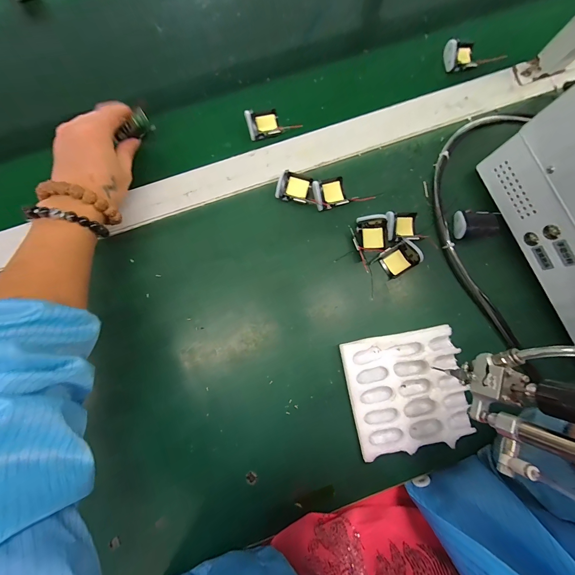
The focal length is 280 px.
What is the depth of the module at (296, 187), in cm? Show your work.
Edges: (275, 191), (312, 191)
Actual size ≈ 4.7 cm
Apparent size = 312 - 275 = 37 px
Depth = focal length × actual size / apparent size = 280 × 4.7 / 37 = 35.6 cm
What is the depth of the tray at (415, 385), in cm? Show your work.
Edges: (391, 334), (415, 453)
Actual size ≈ 14.0 cm
Apparent size = √((415 - 391)² + (453 - 334)²) = 121 px
Depth = focal length × actual size / apparent size = 280 × 14.0 / 121 = 32.4 cm
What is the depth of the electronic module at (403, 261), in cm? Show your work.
Edges: (383, 269), (418, 247)
Actual size ≈ 5.1 cm
Apparent size = √((418 - 383)² + (269 - 247)²) = 41 px
Depth = focal length × actual size / apparent size = 280 × 5.1 / 41 = 34.8 cm
